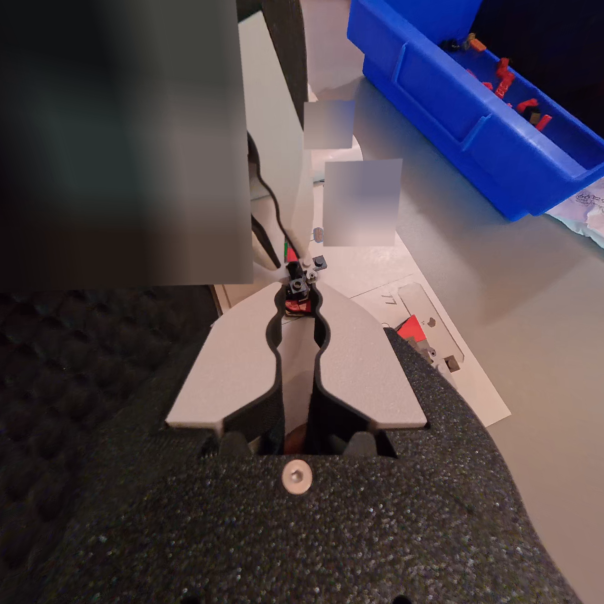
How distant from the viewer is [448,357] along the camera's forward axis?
13.8 centimetres

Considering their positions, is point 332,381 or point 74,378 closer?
point 332,381

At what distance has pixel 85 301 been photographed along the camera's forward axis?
0.130m

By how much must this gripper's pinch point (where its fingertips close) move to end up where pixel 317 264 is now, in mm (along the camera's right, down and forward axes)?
(11, -14, 16)

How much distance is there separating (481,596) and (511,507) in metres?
0.019

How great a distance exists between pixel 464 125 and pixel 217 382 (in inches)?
8.11

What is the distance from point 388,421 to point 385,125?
23.6cm

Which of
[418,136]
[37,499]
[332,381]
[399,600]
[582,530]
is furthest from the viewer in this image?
[418,136]

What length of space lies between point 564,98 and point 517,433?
0.931 feet

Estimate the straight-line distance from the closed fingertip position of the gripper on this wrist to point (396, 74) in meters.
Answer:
0.171

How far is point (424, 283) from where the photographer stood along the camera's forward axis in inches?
6.43

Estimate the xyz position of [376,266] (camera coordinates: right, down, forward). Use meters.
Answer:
(0.049, -0.023, 0.166)

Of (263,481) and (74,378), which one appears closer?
(263,481)

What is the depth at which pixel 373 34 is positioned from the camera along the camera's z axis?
0.184 metres

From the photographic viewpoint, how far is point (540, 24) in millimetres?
210

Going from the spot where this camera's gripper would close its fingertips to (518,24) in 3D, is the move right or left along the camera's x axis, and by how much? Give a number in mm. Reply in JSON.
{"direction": "right", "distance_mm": 190}

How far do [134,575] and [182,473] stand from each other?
14 millimetres

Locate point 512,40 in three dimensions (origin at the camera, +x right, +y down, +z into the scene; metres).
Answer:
(0.190, -0.237, 0.229)

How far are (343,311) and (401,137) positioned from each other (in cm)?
18.6

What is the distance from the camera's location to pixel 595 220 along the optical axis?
17.7cm

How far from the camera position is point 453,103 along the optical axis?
0.527 feet

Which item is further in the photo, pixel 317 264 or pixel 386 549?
pixel 317 264

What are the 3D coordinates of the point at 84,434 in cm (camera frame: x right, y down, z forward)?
(-9.4, 5.7, 11.0)

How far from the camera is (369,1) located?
17.7 cm

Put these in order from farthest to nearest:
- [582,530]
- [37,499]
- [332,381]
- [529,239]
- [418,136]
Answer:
[418,136]
[529,239]
[582,530]
[37,499]
[332,381]

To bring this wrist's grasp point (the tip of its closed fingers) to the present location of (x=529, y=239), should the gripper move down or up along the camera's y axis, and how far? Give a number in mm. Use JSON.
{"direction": "up", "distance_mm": 35}

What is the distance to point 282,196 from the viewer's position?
115 millimetres
